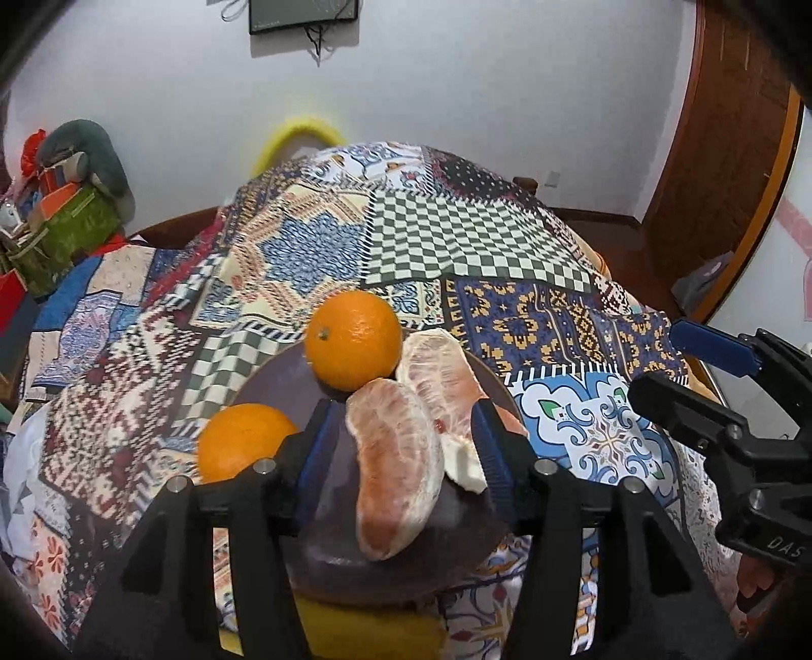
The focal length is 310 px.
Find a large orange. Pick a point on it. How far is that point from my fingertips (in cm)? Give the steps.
Where the fingertips would meet: pixel (406, 408), depth ≈ 13.1 cm
Large orange: pixel (353, 337), depth ≈ 18.1 cm
Forward = object depth - fingertip depth = 18.1 - 13.1 = 5.0 cm
Right of the fingertips ≈ -3.1 cm
Down from the fingertips ≈ -2.9 cm
Straight-line distance = √(forward² + right² + down²) = √(5.0² + (-3.1)² + (-2.9)²) = 6.6 cm
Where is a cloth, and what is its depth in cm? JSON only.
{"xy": [463, 253], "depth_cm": 32.0}
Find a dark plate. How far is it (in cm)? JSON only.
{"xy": [328, 569], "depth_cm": 12.0}
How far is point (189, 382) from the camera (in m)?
0.20
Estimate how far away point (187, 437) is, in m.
0.16
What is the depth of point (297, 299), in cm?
28.7
